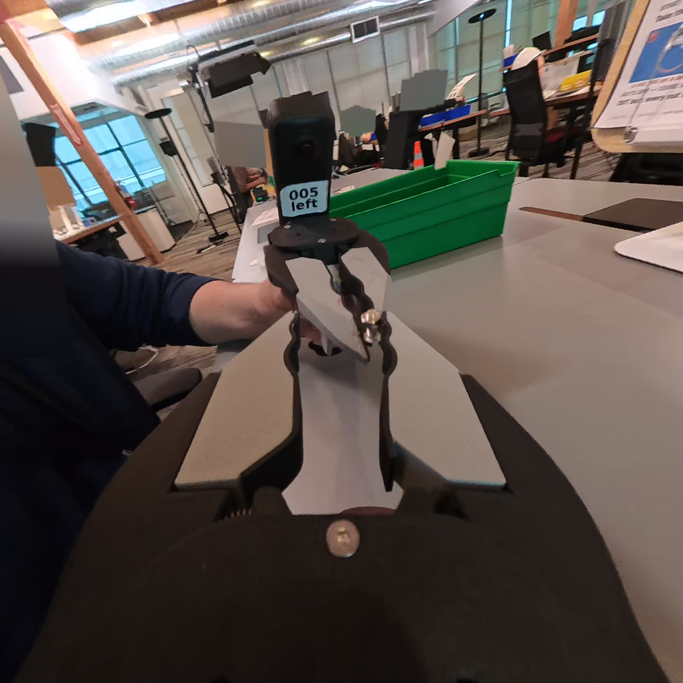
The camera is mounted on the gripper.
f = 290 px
depth at the spot at column 663, row 296: 0.27 metres
distance from camera to the spot at column 285, row 128: 0.19 metres
estimated depth of the spot at column 118, row 66: 4.35 metres
line length the spot at column 663, row 296 to the spot at column 118, row 66: 6.87 metres
farther of the spot at column 341, row 222 and the spot at column 199, row 289: the spot at column 199, row 289
distance from camera to the spot at column 30, row 21: 3.27 metres
viewer distance to the spot at column 565, row 118: 2.24 metres
true distance the spot at column 565, row 118 to the spot at column 30, row 21: 5.72 metres
